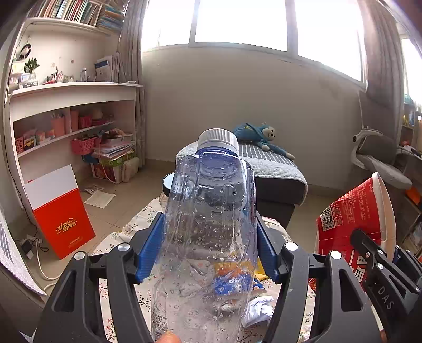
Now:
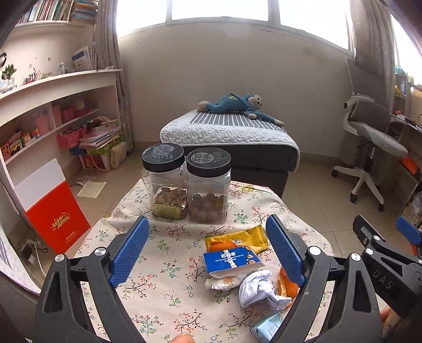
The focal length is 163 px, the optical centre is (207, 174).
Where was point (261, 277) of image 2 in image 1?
[264, 301]
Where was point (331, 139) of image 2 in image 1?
[338, 172]
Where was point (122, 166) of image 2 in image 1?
[132, 181]
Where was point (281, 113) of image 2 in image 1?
[294, 144]
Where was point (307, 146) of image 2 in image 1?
[316, 177]
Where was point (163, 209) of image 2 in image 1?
hidden
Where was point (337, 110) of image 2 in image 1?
[346, 143]
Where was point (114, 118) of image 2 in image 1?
[130, 132]
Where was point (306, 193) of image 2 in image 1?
[310, 224]
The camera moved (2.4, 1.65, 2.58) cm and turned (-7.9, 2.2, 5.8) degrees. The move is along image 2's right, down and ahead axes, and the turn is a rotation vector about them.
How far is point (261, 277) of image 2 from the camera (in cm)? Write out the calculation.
Same point in image 1: (264, 301)
Lens distortion: too large to triangulate
Estimated depth ≈ 20.2 cm
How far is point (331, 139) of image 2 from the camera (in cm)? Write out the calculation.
Same point in image 1: (338, 172)
Lens distortion: too large to triangulate
Estimated depth ≈ 107.7 cm
